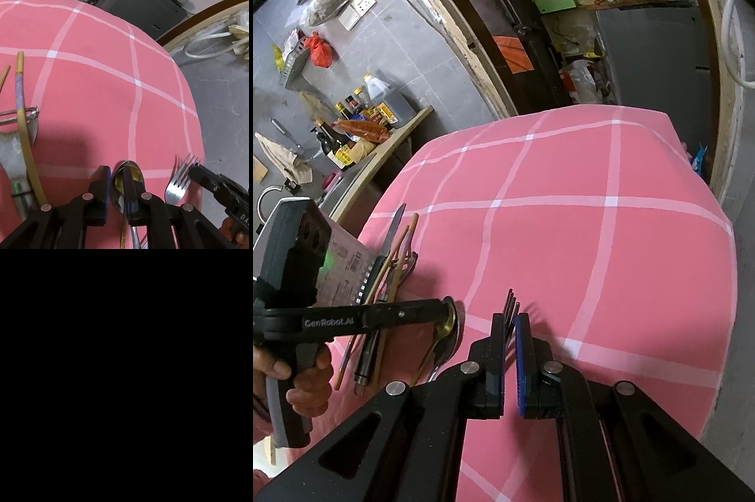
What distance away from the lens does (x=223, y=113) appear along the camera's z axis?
51.3 centimetres

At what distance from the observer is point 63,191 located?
0.090 m

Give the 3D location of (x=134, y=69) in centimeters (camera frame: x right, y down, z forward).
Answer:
(1.4, -7.2, 16.6)

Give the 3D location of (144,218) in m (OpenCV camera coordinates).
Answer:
(0.012, 0.052, 0.062)

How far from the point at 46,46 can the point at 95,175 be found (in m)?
0.137

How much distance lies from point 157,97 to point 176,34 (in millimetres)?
717

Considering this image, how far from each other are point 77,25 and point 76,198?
0.188 m

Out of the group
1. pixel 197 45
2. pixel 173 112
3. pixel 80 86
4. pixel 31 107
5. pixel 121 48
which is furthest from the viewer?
pixel 197 45

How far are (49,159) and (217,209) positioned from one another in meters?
0.702

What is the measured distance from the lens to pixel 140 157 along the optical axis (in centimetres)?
13.9

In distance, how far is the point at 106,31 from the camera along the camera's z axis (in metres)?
0.162

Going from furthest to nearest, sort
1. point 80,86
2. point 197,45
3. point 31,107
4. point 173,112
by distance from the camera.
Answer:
point 197,45 > point 173,112 > point 80,86 > point 31,107

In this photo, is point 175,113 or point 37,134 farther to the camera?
point 175,113

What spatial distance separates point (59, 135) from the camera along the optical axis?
0.336 feet

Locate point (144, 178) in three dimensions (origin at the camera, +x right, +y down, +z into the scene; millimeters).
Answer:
(22, 56, 133)

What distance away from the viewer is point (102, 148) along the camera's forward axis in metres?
0.119

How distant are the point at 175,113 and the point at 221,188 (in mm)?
125

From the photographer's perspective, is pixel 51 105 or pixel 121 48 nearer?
pixel 51 105

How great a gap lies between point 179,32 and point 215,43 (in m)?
0.215

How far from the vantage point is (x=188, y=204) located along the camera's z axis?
64 mm

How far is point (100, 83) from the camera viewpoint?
131 mm

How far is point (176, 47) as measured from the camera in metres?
0.648

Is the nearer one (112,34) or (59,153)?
(59,153)
